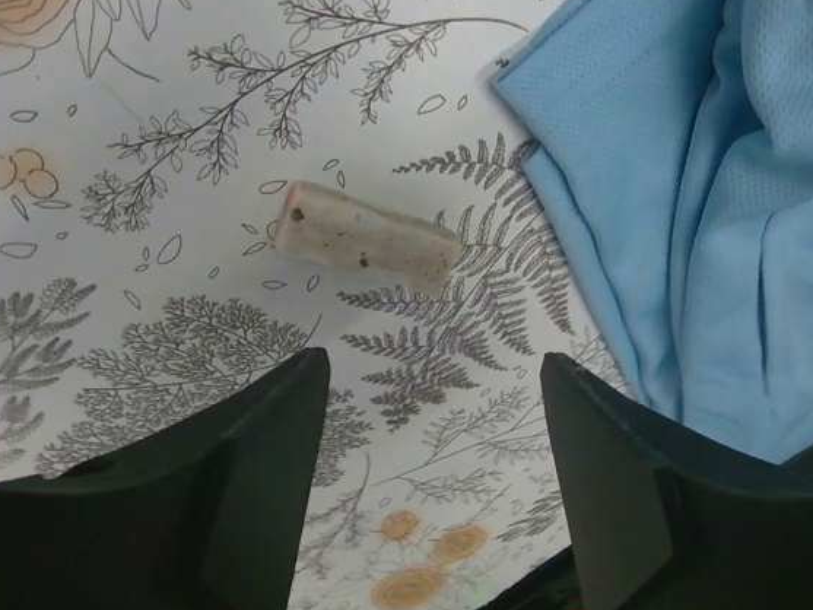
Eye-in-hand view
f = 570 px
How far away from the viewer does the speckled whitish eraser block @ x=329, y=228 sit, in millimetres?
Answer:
About 164 millimetres
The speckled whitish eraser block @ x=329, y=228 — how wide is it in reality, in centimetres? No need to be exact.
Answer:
About 2 centimetres
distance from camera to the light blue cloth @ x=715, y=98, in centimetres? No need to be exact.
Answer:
About 16 centimetres
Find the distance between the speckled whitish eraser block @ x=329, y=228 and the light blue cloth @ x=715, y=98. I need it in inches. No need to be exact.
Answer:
About 5 inches
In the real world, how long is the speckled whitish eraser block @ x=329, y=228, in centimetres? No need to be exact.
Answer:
About 5 centimetres
